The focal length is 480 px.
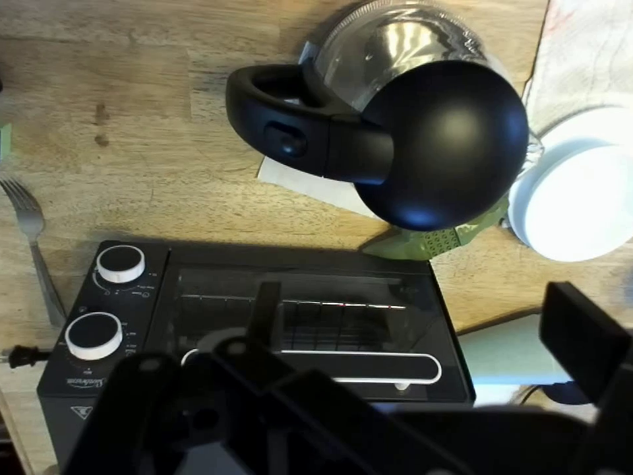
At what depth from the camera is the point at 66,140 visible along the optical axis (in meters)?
0.474

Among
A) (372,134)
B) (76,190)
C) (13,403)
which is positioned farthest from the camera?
(13,403)

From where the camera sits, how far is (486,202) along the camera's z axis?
31.9 cm

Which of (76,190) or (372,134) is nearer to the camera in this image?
(372,134)

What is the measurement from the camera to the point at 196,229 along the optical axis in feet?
1.764

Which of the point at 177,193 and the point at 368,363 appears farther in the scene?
the point at 177,193

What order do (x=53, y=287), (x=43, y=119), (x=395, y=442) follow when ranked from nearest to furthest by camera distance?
(x=395, y=442), (x=43, y=119), (x=53, y=287)

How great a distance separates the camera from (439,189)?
30.5 cm

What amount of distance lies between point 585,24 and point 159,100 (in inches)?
15.91

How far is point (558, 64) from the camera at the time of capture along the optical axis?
46.4 centimetres

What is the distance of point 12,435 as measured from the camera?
0.700 metres

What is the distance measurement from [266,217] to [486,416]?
0.454 meters

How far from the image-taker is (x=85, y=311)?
1.428 feet

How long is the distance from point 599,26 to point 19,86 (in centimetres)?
53.5

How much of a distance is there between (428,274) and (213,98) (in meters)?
0.296

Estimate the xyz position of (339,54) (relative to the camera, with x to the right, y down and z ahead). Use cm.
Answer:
(1.8, -14.6, 38.8)

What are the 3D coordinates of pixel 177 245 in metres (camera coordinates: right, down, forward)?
(-0.155, 0.009, 0.540)

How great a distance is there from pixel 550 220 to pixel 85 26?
494 mm

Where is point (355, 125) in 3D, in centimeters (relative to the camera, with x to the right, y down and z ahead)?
(2.3, -6.7, 29.0)

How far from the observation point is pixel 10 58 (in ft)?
1.415

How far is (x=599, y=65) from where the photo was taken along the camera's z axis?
1.533 ft

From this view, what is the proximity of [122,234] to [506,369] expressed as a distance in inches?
19.17
